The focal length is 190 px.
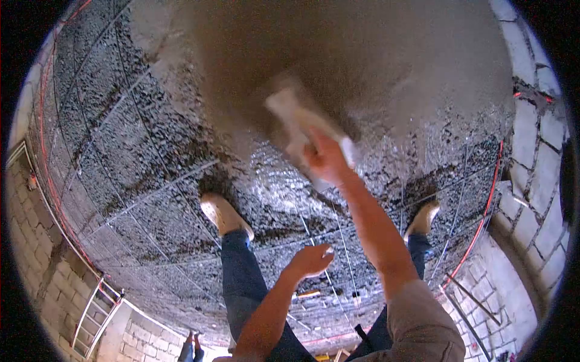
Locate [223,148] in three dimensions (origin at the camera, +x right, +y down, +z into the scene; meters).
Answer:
(-0.192, -0.105, 0.498)

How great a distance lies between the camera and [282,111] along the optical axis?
37.9cm

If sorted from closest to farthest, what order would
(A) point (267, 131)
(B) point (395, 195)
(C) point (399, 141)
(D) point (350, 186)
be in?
(D) point (350, 186), (A) point (267, 131), (C) point (399, 141), (B) point (395, 195)

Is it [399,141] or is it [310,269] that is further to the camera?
[399,141]

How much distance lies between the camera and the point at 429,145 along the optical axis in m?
0.512

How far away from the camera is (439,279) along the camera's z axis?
121.5 cm

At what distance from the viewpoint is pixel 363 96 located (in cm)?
40.6

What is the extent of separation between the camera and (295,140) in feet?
1.327

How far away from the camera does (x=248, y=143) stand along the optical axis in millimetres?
467

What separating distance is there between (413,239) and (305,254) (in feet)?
2.109

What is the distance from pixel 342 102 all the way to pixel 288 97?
14.0 cm

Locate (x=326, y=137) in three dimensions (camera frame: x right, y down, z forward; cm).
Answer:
(7.5, -10.1, 37.7)

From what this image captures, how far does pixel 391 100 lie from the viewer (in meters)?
0.410

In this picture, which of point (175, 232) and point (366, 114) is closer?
point (366, 114)

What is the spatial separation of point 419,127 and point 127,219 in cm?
139.2

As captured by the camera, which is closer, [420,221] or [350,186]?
[350,186]

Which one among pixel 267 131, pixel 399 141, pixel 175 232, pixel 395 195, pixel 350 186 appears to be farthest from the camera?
pixel 175 232

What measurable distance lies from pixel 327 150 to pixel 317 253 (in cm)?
24.3

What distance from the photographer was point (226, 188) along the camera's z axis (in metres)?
0.648

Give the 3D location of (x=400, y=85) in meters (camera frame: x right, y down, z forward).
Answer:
(0.297, -0.272, 0.388)

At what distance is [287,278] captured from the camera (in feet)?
1.237

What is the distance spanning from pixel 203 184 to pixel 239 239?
0.243 meters

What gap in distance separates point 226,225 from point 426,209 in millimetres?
846
